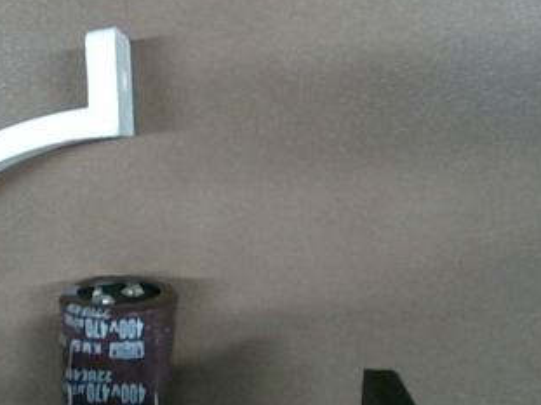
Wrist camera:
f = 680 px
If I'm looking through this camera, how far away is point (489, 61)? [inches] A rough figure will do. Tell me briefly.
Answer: Looks like 7 in.
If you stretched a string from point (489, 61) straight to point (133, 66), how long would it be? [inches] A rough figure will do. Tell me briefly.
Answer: About 4 in.
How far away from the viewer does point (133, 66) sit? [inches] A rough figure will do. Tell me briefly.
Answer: It's 7 in away.
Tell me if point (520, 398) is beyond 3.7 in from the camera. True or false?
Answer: true
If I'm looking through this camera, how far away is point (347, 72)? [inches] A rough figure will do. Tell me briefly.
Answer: 7 in from the camera.
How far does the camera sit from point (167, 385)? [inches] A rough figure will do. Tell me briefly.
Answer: Around 7 in.
